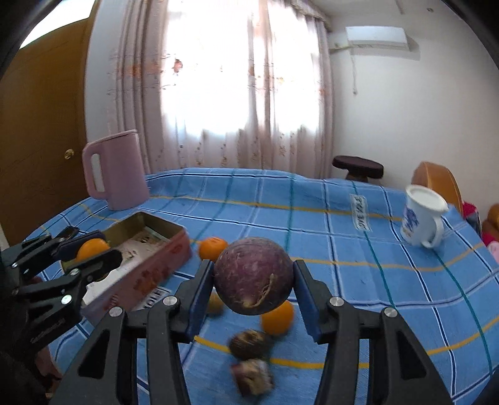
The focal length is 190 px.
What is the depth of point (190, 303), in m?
0.077
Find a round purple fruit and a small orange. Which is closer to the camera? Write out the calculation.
Round purple fruit: pixel (253, 276), depth ~ 9.3 cm
Small orange: pixel (278, 317), depth ~ 16.7 cm
Compare the depths: 9.3 < 16.7
Answer: round purple fruit
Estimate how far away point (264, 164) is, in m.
1.595
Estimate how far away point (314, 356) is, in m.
0.141
